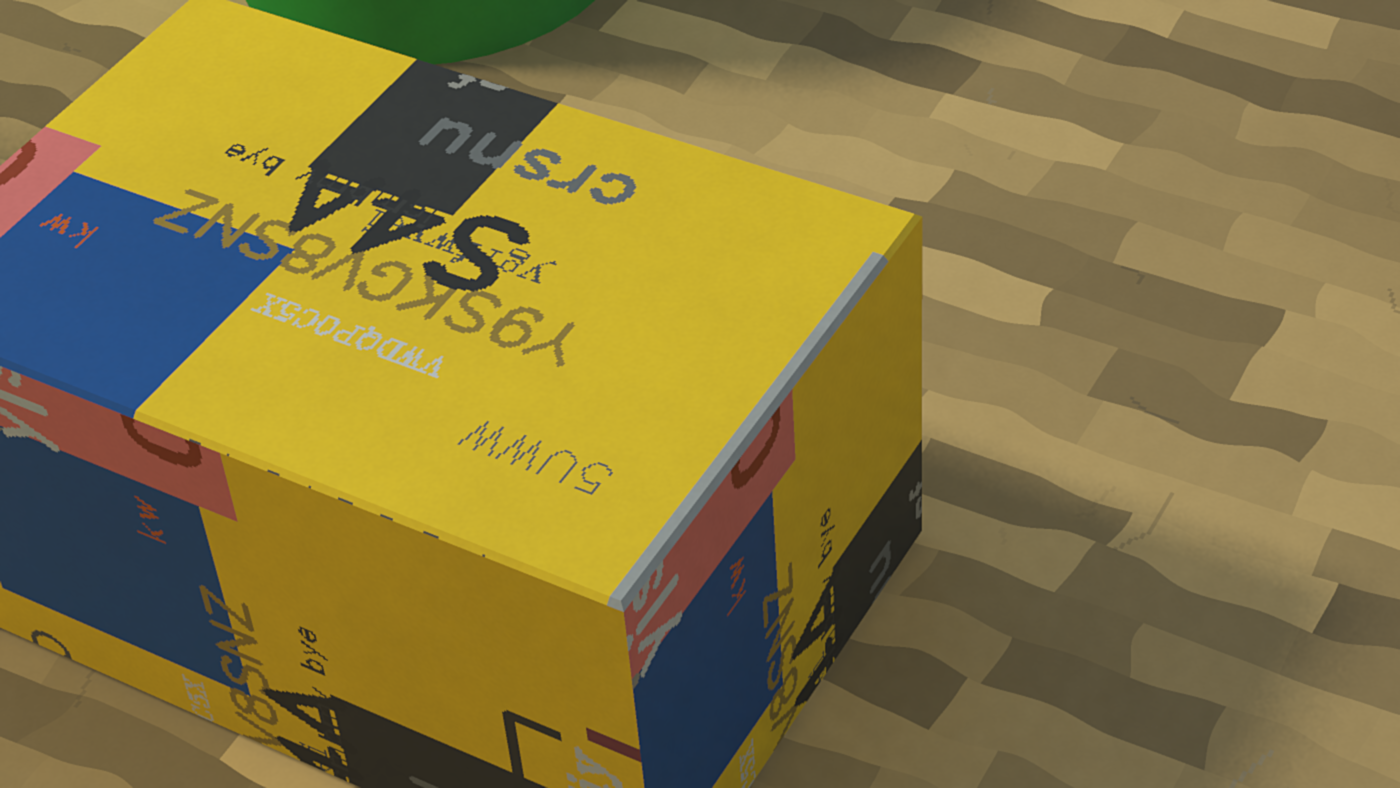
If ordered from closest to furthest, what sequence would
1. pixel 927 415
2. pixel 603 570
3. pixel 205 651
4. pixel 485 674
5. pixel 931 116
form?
pixel 603 570 → pixel 485 674 → pixel 205 651 → pixel 927 415 → pixel 931 116

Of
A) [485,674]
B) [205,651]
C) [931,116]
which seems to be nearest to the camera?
[485,674]

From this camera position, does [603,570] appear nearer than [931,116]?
Yes

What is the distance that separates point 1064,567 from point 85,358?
149 millimetres

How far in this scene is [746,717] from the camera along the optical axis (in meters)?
0.363

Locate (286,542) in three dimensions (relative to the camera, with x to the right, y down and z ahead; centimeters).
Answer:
(-5.4, 1.9, 34.4)

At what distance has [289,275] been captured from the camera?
1.183 ft

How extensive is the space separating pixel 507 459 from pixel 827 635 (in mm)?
71

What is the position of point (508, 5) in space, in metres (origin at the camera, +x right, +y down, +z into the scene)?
(-0.036, -0.073, 0.497)

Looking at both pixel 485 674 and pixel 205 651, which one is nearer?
pixel 485 674

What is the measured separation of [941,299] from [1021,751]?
0.097 m

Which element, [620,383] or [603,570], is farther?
[620,383]

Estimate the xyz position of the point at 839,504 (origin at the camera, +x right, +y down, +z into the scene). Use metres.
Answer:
(0.019, 0.015, 0.370)

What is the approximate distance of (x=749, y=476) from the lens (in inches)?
13.24

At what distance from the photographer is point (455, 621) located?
0.335 meters

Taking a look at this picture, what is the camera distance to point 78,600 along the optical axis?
384 mm

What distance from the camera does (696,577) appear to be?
0.331 meters

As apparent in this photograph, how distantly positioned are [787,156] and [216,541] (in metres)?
0.159

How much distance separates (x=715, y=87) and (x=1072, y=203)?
2.86 inches

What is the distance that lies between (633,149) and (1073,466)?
0.300 feet

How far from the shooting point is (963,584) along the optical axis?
1.311ft

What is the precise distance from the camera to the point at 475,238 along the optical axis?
0.364 m

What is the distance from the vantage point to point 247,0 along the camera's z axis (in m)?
0.518
